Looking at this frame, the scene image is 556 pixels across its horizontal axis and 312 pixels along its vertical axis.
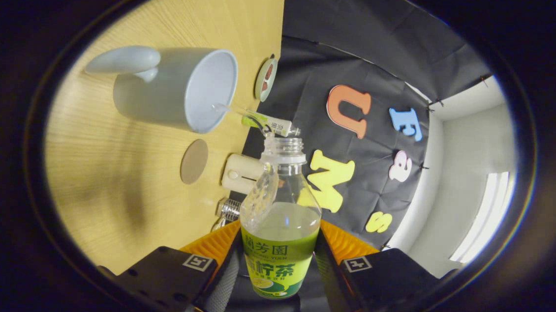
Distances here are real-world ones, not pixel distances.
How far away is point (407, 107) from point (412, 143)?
292 mm

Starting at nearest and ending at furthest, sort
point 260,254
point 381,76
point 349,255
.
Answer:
1. point 349,255
2. point 260,254
3. point 381,76

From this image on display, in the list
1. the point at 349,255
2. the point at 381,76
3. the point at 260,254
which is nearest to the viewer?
the point at 349,255

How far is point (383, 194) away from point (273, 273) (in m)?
1.025

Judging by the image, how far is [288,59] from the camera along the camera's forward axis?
696mm

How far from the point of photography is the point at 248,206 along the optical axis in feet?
0.356

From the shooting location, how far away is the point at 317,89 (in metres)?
0.735

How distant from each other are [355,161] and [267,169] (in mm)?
824

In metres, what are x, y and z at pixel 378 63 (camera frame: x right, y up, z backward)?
(0.639, 0.692, -0.678)

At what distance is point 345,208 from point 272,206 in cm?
90.3

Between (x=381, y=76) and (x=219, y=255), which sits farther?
(x=381, y=76)

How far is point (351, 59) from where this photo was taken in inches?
26.97

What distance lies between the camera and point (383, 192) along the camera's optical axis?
83.3 centimetres

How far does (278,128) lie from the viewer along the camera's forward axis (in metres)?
0.509

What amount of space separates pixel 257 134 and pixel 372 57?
0.910 m

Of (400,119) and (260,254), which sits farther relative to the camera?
(400,119)

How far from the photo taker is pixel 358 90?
74.9 centimetres

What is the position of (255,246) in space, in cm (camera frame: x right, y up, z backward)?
(-1.7, -7.5, -9.5)

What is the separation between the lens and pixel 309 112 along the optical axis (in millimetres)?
754

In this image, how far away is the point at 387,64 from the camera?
66.0 cm

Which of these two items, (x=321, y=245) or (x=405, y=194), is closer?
(x=321, y=245)

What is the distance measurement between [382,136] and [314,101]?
48.2 centimetres

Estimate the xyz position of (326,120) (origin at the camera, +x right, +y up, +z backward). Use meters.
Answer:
(0.247, 0.212, -0.769)
